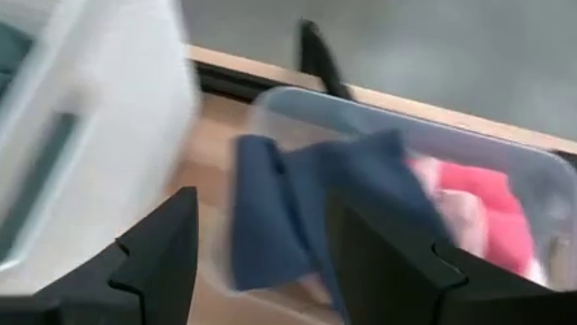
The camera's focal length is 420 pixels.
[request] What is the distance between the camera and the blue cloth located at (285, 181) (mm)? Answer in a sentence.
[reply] It's 290 millimetres away.
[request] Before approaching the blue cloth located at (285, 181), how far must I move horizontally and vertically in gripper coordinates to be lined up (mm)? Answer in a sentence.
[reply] It's 28 millimetres right and 80 millimetres down.
